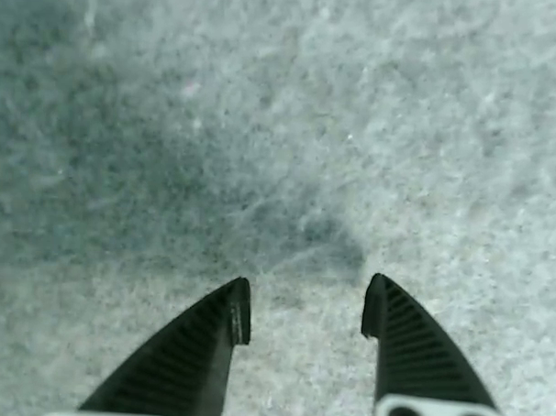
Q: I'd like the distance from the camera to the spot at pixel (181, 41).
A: roughly 4 in
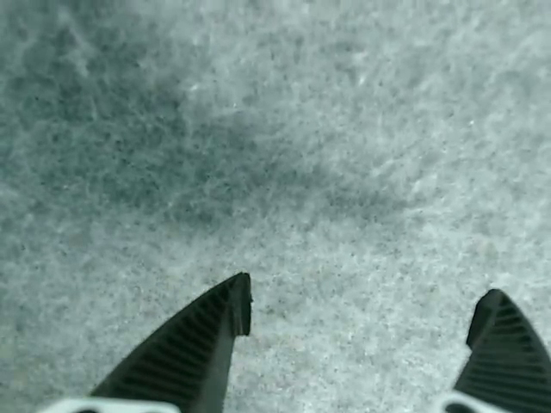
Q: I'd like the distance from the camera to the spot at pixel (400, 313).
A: roughly 6 in
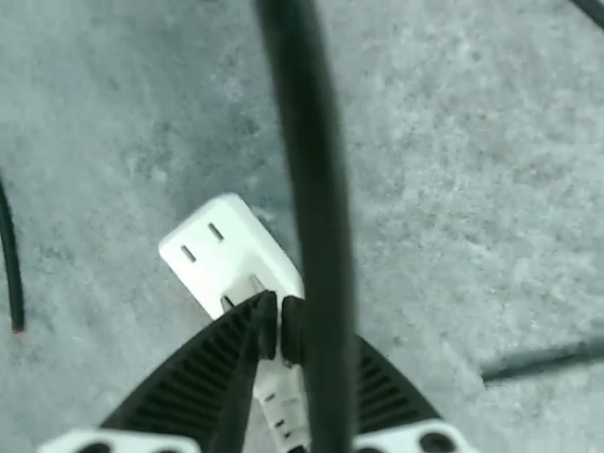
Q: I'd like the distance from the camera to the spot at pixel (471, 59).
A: roughly 5 in
